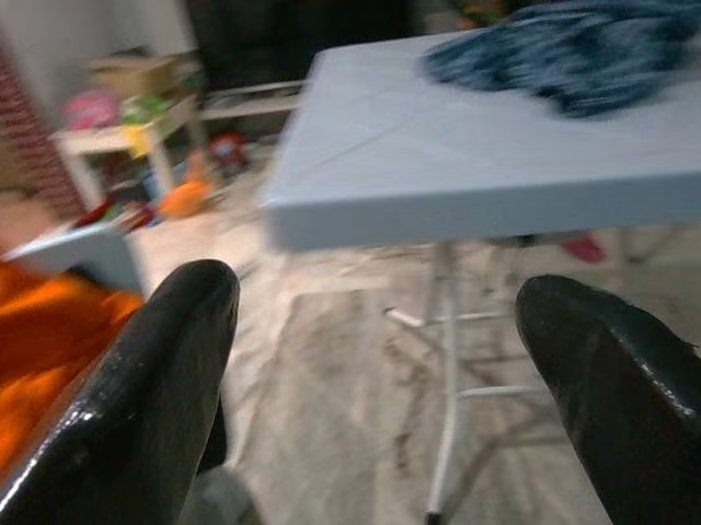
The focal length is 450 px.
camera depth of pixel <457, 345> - 91.1 cm
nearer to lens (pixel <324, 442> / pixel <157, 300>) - pixel <157, 300>
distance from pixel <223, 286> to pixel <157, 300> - 1.7 cm
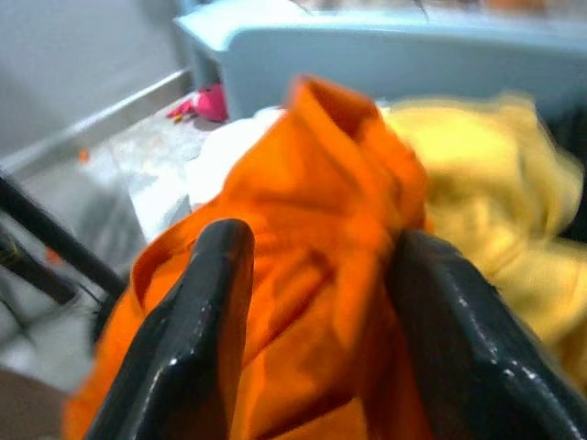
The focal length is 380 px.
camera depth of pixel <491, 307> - 6.3 cm
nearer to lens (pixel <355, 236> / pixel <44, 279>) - pixel <355, 236>
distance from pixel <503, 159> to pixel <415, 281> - 10.0 cm
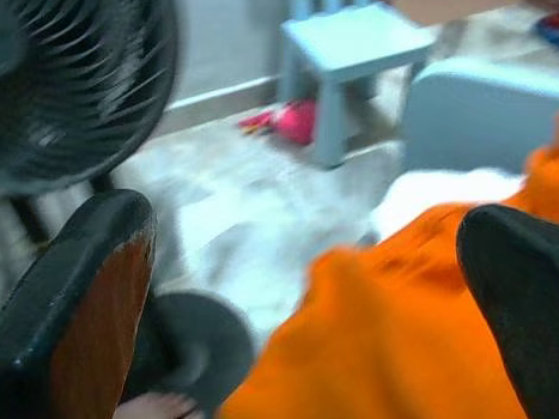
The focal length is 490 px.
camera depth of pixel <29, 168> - 39.8 cm
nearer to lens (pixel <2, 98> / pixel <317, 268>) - pixel <317, 268>
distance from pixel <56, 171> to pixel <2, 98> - 7.0 cm
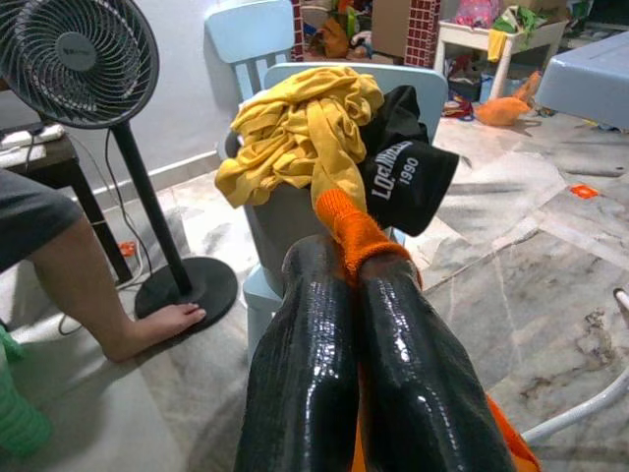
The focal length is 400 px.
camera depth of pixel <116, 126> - 84.5 cm
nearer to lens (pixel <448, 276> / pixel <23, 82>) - pixel <23, 82>
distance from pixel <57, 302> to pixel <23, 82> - 42.0 cm
